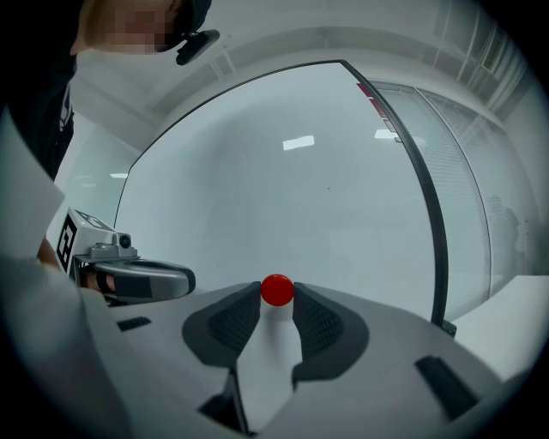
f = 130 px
Prompt: Camera-to-whiteboard at x=300, y=198 range? Answer in a sentence.
Response: Measured from the camera, the whiteboard at x=300, y=198 is 152 mm away.

Prompt: Depth to the red magnet at x=276, y=291, please. Answer in a sentence.
Response: In camera coordinates, the red magnet at x=276, y=291 has a depth of 105 mm.

Prompt: So how far away from us is pixel x=333, y=253 in this picture? Answer in a sentence.
Response: The distance from the camera to pixel x=333, y=253 is 127 mm.

Prompt: Compute the norm of the vector from pixel x=352, y=288 to pixel x=355, y=269. Answer in a sentence.
Response: The distance from pixel x=352, y=288 to pixel x=355, y=269 is 20 mm.

